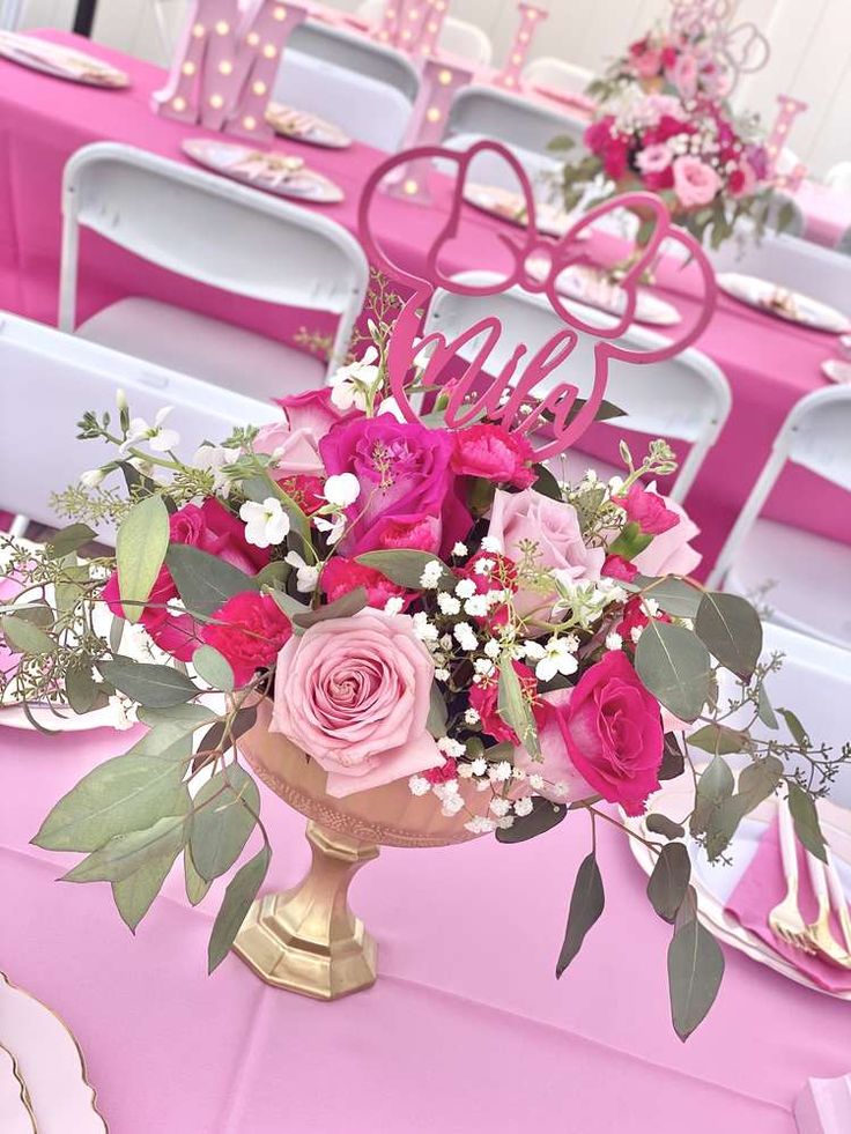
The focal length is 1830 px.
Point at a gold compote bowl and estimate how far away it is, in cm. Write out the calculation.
Pixel: (340, 849)
Opposite edges: (308, 994), (324, 772)
Size in pixels = sqrt((324 - 308)**2 + (994 - 772)**2) = 223 px
Actual size ~ 14.1 cm
Depth = focal length * actual size / size in pixels = 1830 * 14.1 / 223 = 115.7 cm
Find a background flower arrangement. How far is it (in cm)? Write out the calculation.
Pixel: (675, 138)
Opposite edges: (608, 68), (763, 228)
Size in pixels = sqrt((763 - 608)**2 + (228 - 68)**2) = 223 px
Actual size ~ 28.4 cm
Depth = focal length * actual size / size in pixels = 1830 * 28.4 / 223 = 233.1 cm
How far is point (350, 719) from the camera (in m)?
1.008
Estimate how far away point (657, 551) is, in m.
1.124
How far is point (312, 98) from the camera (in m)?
3.121
